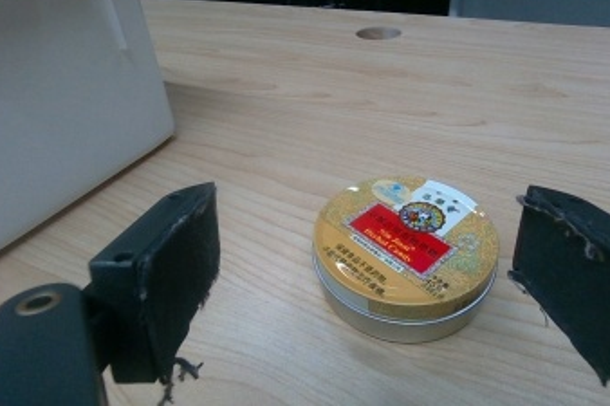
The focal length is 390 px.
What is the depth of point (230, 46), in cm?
42.3
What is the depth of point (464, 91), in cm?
30.5
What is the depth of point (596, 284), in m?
0.07
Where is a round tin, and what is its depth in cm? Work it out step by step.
Location: (406, 239)
Edge pixels: (314, 259), (497, 259)
Span in pixels = 497 - 314 = 183 px
Actual span ≈ 6.6 cm
Depth = focal length × actual span / span in pixels = 390 × 6.6 / 183 = 14.1 cm
